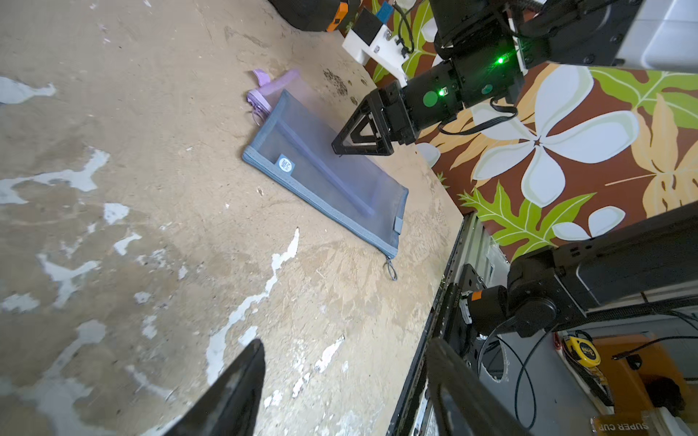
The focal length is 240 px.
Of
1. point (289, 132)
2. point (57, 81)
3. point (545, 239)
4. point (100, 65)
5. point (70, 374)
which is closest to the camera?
point (70, 374)

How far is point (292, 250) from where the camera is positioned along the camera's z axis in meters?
0.25

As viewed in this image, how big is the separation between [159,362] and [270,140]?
0.714ft

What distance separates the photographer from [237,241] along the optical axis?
0.22 meters

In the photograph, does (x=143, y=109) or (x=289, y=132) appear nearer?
(x=143, y=109)

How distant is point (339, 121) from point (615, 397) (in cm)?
88.5

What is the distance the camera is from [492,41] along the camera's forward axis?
23.6 centimetres

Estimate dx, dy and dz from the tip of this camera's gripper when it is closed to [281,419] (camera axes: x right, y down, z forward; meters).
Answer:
(-0.050, 0.094, 0.090)

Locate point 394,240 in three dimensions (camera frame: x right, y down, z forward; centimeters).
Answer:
(7.1, 3.4, 36.4)

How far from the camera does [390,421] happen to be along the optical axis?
24.3 cm

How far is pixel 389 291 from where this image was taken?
31.7 centimetres

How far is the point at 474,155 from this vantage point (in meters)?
0.59

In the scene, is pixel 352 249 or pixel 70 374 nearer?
pixel 70 374

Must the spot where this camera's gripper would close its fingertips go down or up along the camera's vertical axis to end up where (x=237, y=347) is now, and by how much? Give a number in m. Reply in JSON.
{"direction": "down", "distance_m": 0.044}

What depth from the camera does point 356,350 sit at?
0.25m

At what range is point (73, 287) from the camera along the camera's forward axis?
0.14 metres

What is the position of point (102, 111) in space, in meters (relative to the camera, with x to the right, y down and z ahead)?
(-0.193, -0.077, 0.192)

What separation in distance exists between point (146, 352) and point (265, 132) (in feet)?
0.71

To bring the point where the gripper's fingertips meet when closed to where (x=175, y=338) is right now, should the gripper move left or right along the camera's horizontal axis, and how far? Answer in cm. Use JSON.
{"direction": "left", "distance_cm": 11.7}

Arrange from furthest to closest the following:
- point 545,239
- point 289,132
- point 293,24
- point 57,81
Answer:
point 545,239 > point 293,24 > point 289,132 > point 57,81

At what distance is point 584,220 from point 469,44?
1.634 ft

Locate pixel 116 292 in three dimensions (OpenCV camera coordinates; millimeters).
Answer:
(-148, 46, 156)

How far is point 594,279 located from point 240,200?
38.9 cm

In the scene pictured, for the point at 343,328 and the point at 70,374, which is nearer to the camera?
the point at 70,374

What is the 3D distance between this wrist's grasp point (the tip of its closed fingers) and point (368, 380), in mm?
184

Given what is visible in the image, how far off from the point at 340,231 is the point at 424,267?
0.17 meters

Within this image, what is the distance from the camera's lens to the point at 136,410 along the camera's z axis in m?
0.14
